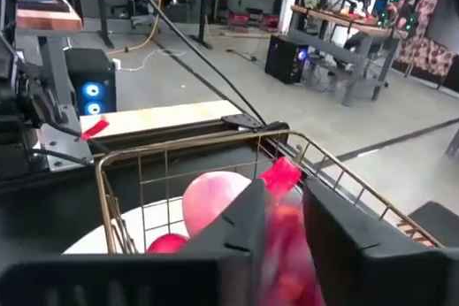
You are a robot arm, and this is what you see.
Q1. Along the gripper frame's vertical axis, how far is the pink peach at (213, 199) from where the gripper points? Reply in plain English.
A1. Shift 7.1 centimeters down.

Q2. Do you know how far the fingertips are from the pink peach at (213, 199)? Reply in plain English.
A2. It measures 14.3 centimeters.

